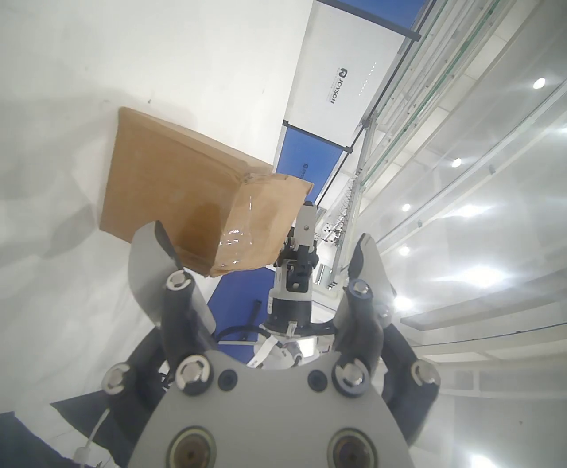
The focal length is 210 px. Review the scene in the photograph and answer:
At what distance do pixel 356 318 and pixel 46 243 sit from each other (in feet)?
0.52

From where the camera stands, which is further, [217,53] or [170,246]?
[217,53]

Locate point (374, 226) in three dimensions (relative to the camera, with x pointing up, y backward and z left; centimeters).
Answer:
(21.4, -628.7, -294.1)

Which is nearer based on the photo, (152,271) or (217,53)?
(152,271)

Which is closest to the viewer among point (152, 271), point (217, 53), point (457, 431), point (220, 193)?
point (152, 271)

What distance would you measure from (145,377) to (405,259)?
21.611ft

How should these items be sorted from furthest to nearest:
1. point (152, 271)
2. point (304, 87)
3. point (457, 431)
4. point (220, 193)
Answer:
point (457, 431) > point (304, 87) > point (220, 193) > point (152, 271)

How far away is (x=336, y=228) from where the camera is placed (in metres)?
7.07

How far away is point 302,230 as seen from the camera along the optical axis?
229 millimetres

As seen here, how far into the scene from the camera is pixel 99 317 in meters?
0.17

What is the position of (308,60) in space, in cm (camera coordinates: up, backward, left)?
(210.5, -250.1, -39.8)

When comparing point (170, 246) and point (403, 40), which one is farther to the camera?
point (403, 40)

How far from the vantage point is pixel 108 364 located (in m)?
0.22

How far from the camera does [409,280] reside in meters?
5.39

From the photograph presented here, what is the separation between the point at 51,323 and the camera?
0.13 meters

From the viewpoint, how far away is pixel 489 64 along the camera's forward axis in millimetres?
3591

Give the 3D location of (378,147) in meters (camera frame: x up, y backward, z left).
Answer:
(2.347, -5.678, -2.813)

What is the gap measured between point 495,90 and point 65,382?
6.29 metres

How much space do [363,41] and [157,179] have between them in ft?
9.96

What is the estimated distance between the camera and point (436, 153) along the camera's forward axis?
4.92 m

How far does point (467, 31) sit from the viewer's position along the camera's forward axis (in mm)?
3355

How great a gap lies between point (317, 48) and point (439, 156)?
421.9 centimetres

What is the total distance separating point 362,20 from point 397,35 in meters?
0.39
